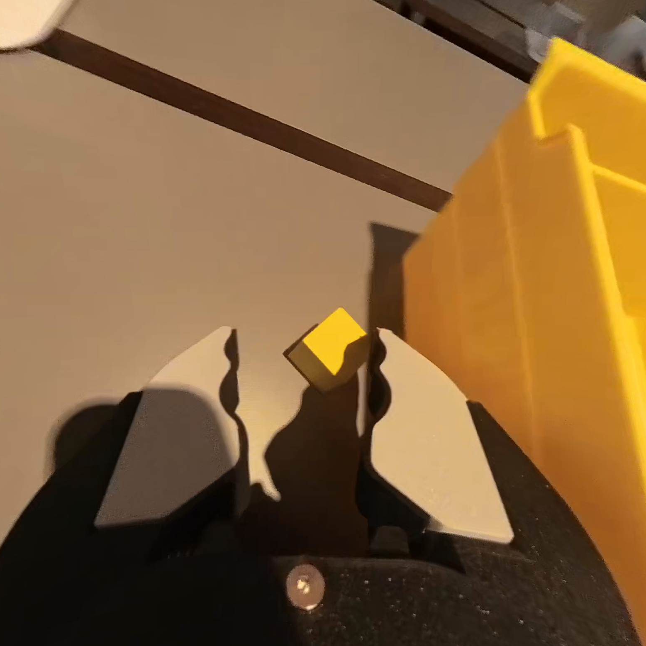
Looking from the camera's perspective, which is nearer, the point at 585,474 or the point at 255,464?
the point at 585,474

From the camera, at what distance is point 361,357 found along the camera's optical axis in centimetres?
14.3

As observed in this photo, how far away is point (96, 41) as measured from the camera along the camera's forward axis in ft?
0.597

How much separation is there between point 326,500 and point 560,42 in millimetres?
178

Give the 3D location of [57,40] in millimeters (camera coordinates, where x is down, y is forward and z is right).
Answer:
(-141, 174, -135)

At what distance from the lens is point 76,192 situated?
0.149m

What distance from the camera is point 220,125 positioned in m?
0.192

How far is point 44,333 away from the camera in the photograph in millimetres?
125

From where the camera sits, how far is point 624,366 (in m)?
0.077

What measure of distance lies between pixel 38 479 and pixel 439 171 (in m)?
0.275

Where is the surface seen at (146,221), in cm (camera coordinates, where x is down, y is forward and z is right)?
(-4.6, 15.6, -8.4)

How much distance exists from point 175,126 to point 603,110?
0.604 feet

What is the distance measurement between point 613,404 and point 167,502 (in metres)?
0.096

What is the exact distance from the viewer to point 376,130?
0.236 metres

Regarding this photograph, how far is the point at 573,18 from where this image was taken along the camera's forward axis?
1.340 metres

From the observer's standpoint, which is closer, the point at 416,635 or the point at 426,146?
the point at 416,635

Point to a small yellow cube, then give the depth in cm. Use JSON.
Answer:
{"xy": [329, 348], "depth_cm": 13.6}

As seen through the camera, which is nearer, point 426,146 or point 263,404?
point 263,404

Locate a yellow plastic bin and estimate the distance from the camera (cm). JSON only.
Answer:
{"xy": [577, 298], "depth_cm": 9.1}
